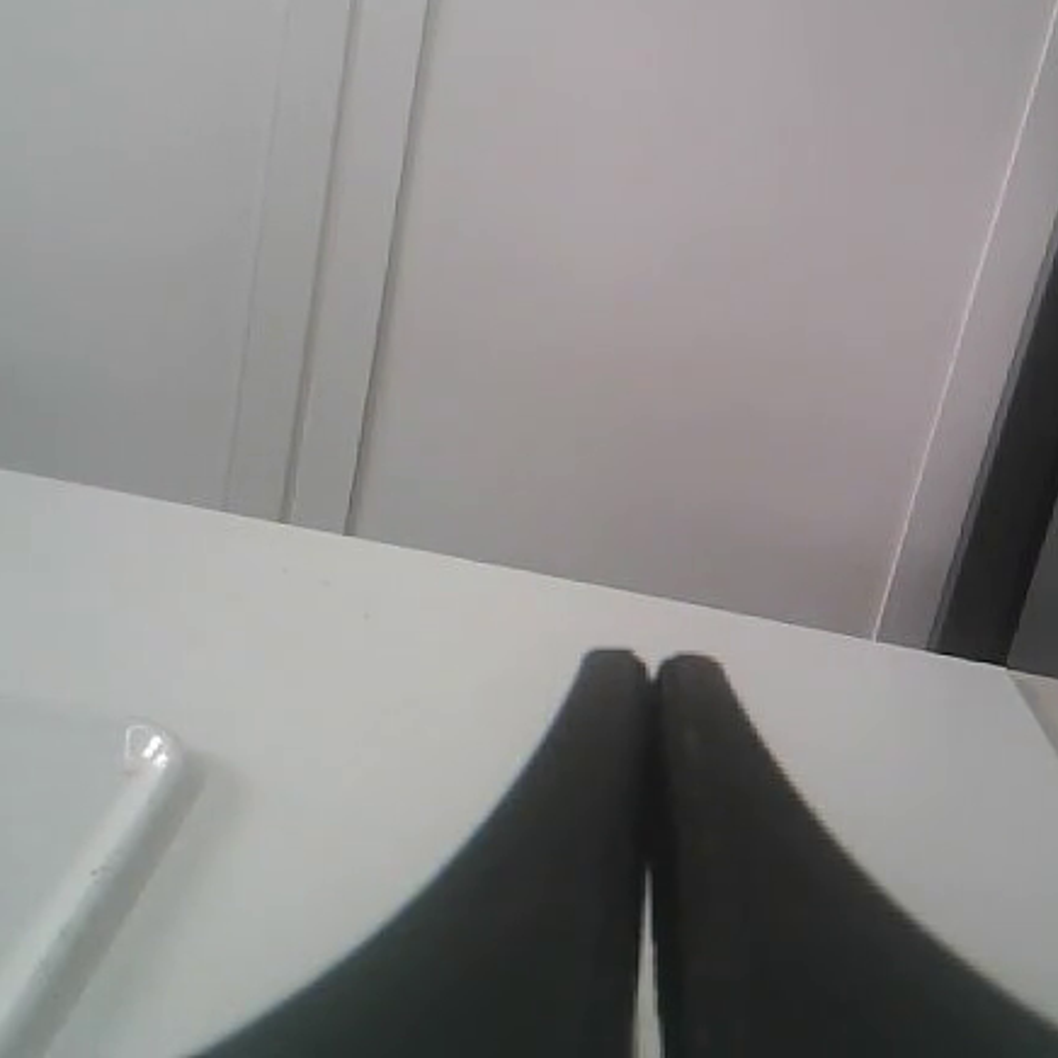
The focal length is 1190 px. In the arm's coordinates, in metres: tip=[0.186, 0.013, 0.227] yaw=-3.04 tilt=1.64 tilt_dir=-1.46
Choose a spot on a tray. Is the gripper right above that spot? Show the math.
Tray: pixel (23, 865)
Spot straight below the gripper: below the picture
Error right in the picture ~ -0.179 m
Error up in the picture ~ 0.258 m
Picture right, in the arm's axes = (cos(yaw), sin(yaw)) = (cos(-3.04), sin(-3.04)) = (-0.995, -0.101)
Picture up, in the arm's axes = (-sin(yaw), cos(yaw)) = (0.101, -0.995)
Move = error right * picture right + error up * picture up = -0.179 * (-0.995, -0.101) + 0.258 * (0.101, -0.995) = (0.204, -0.239) m
New position = tip + move = (0.186, 0.013) + (0.204, -0.239) = (0.390, -0.226) m
Length of the move = sqrt(0.204**2 + (-0.239)**2) = 0.314 m
Lined up (within 0.02 m)? 0.314 >= 0.02, so no
